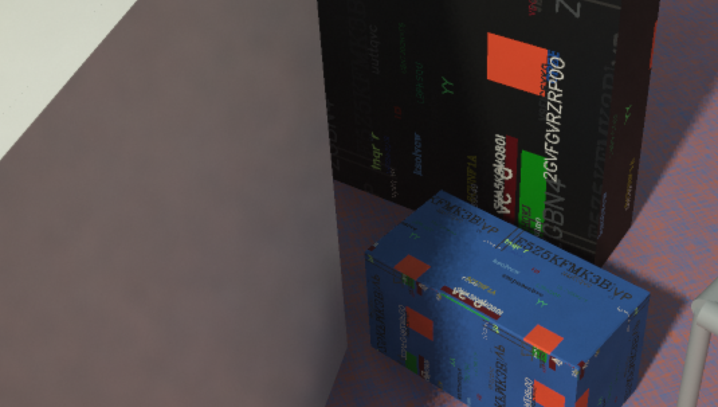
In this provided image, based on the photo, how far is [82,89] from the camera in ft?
0.960

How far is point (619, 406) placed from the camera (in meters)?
0.575

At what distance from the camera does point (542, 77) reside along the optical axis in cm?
58.7

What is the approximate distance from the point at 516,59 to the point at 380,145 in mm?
131

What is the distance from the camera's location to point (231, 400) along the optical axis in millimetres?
443

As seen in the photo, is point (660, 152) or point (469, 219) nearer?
point (469, 219)

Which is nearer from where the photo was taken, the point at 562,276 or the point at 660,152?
the point at 562,276

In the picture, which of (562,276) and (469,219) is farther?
(469,219)

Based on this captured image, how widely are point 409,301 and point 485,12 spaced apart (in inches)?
6.24

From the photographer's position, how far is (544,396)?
0.533 m

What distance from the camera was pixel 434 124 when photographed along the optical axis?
654 mm

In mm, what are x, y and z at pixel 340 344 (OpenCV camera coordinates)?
(-10, 77, 605)

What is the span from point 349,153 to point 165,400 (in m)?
0.357

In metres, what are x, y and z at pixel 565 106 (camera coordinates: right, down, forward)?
(0.111, -0.052, 0.589)

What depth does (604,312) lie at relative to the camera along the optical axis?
53.1cm

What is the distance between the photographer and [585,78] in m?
0.571

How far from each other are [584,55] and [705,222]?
0.595 ft
